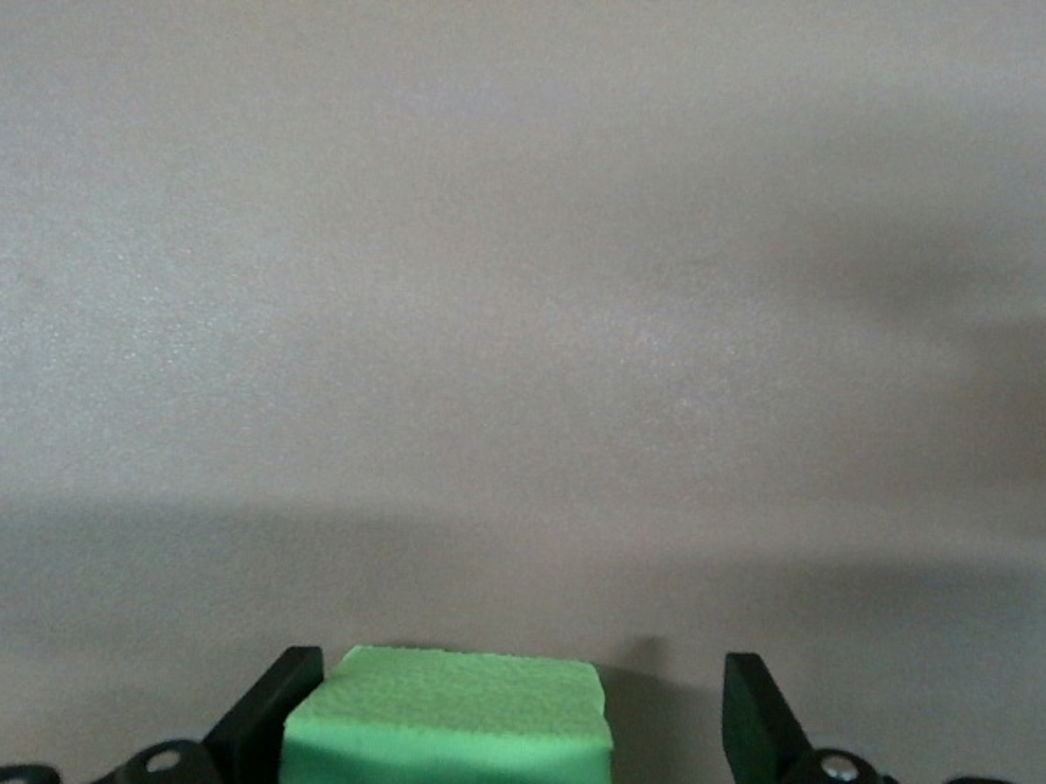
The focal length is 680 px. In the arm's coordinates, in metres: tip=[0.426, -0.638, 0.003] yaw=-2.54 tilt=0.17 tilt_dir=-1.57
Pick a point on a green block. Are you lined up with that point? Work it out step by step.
Green block: at (419, 746)
Where the gripper would land: (525, 687)
Error right in the picture ≈ -0.020 m
Error up in the picture ≈ 0.006 m (measured in the arm's xy plane; from this camera angle, the point appears below the landing spot)
Picture right, in the arm's axes = (cos(yaw), sin(yaw)) = (cos(-2.54), sin(-2.54)) = (-0.824, -0.566)
Picture up, in the arm's axes = (-sin(yaw), cos(yaw)) = (0.566, -0.824)
Move = error right · picture right + error up · picture up = -0.020 · (-0.824, -0.566) + 0.006 · (0.566, -0.824) = (0.020, 0.006) m
Goal = tip + move = (0.426, -0.638) + (0.020, 0.006) = (0.446, -0.632) m
Length of the move = √(0.020² + 0.006²) = 0.021 m
Lined up (within 0.02 m)? 0.021 ≥ 0.02, so no
